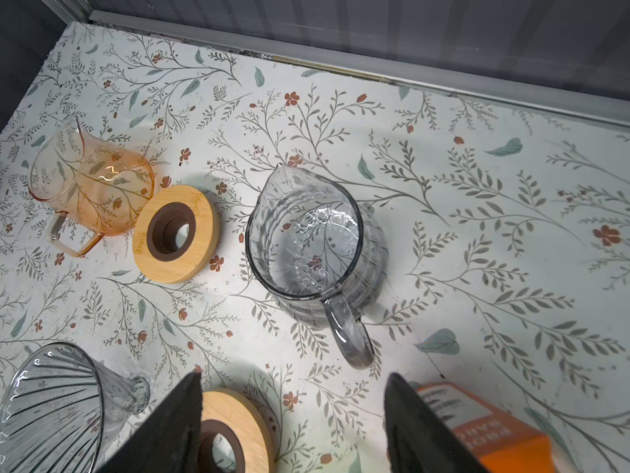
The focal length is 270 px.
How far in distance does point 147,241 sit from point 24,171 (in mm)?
319

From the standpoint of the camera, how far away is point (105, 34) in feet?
1.39

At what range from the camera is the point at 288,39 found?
0.36 m

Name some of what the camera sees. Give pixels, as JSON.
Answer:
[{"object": "grey glass pitcher", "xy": [314, 239]}]

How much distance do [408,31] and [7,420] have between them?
48.9cm

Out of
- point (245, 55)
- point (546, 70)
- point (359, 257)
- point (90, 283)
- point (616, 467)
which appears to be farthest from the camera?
point (245, 55)

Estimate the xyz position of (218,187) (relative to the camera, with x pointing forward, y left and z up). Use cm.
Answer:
(30.6, 11.2, 5.3)

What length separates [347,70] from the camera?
31.2 centimetres

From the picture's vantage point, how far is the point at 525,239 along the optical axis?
0.761 feet

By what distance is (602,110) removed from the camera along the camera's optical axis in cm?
25.1

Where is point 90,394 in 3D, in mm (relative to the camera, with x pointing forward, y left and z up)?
(245, 213, -141)

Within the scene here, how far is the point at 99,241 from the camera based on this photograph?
0.33 meters

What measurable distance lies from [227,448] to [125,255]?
228 mm

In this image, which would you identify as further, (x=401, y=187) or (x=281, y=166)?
(x=401, y=187)

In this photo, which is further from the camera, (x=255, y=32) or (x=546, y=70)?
(x=255, y=32)

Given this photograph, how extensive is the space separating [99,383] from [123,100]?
366 mm

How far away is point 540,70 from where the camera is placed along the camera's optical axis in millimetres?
268

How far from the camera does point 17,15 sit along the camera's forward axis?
1.400 ft
